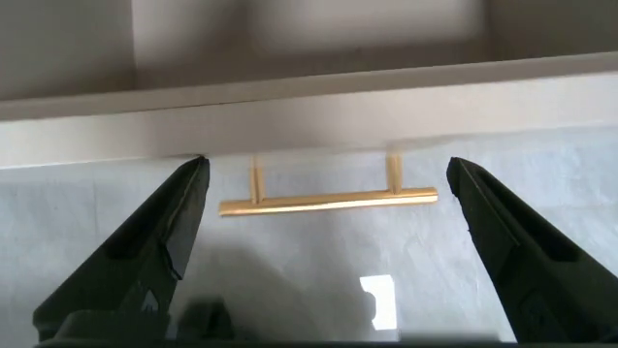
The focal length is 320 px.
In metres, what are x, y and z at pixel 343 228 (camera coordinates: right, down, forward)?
(0.032, 0.051, 0.295)

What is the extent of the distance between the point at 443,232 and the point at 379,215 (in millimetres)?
61

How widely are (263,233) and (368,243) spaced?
0.321 feet

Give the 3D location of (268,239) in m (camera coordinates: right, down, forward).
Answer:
(-0.038, 0.062, 0.297)

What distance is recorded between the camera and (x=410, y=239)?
0.955ft

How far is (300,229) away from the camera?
0.978 feet

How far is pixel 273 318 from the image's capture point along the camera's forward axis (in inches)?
11.92

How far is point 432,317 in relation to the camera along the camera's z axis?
0.294 m

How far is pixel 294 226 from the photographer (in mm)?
298

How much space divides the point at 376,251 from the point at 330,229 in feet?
0.156

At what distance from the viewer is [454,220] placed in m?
0.294

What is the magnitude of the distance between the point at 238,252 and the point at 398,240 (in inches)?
5.90

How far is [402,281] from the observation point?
0.968ft

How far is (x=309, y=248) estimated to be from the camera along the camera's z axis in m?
0.300

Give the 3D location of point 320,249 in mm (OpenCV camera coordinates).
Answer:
(11, 72, 300)

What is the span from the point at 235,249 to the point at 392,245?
147mm

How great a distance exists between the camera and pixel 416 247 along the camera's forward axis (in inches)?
11.45
